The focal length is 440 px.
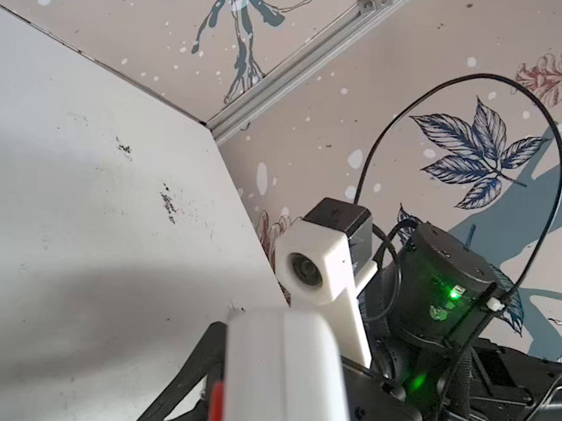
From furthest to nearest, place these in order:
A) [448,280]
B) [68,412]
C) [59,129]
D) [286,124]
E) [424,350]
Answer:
[286,124], [59,129], [68,412], [424,350], [448,280]

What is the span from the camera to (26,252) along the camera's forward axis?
1.173 feet

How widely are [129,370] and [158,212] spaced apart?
236 mm

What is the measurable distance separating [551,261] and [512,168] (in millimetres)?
158

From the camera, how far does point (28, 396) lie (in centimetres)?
29.2

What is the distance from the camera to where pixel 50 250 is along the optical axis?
1.253 ft

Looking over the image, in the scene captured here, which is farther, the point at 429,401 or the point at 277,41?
the point at 277,41

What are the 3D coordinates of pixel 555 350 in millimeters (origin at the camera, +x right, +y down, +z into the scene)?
(444, 214, 709)

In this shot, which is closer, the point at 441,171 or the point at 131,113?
the point at 131,113

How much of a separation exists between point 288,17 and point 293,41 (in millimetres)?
66

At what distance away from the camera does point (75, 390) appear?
0.329 meters

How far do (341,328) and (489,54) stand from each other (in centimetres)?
72.7

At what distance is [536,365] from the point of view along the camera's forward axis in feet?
1.128

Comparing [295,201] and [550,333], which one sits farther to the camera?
[295,201]

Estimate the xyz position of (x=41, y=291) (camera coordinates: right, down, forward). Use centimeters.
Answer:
(-19.9, 6.4, 35.0)

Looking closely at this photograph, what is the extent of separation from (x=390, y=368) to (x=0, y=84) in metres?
0.442

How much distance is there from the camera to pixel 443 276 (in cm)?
26.9

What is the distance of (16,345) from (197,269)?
11.86 inches

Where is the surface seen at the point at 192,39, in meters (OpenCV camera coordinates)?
(-0.152, -0.265, 0.764)

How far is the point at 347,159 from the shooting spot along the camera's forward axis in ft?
2.896

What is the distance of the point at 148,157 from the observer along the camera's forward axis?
0.639 metres

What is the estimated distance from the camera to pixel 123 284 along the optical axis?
0.443 metres

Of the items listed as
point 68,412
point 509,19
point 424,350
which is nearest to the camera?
point 424,350
